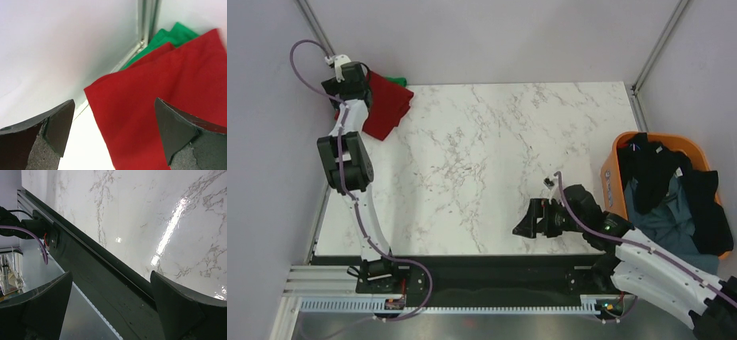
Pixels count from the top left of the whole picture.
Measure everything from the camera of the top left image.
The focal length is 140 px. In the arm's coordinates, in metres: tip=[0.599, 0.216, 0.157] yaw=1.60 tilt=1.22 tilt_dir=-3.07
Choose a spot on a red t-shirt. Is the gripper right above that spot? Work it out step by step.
Red t-shirt: pixel (142, 92)
Going straight down, the gripper lands at: (121, 114)
Gap right in the image: about 0.036 m
Gap up in the image: about 0.035 m
Image right, in the arm's axes = (cos(yaw), sin(yaw)) = (cos(1.60), sin(1.60)) = (-0.029, 1.000)
Image up, in the arm's axes = (-sin(yaw), cos(yaw)) = (-1.000, -0.029)
Move = gap right * image right + gap up * image up = 0.036 * (-0.029, 1.000) + 0.035 * (-1.000, -0.029) = (-0.036, 0.035) m
New position = tip + move = (0.599, 0.216) + (-0.036, 0.035) = (0.563, 0.251) m
Length of the move = sqrt((-0.036)^2 + 0.035^2) = 0.050 m
Lined up (within 0.02 m)? 0.050 >= 0.02, so no
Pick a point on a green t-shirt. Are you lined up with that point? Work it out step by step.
Green t-shirt: pixel (170, 35)
Going straight down, the gripper lands at: (121, 114)
Gap right in the image: about 0.099 m
Gap up in the image: about 0.145 m
Image right, in the arm's axes = (cos(yaw), sin(yaw)) = (cos(1.60), sin(1.60)) = (-0.029, 1.000)
Image up, in the arm's axes = (-sin(yaw), cos(yaw)) = (-1.000, -0.029)
Move = gap right * image right + gap up * image up = 0.099 * (-0.029, 1.000) + 0.145 * (-1.000, -0.029) = (-0.148, 0.095) m
New position = tip + move = (0.599, 0.216) + (-0.148, 0.095) = (0.451, 0.311) m
Length of the move = sqrt((-0.148)^2 + 0.095^2) = 0.176 m
Lined up (within 0.02 m)? 0.176 >= 0.02, so no
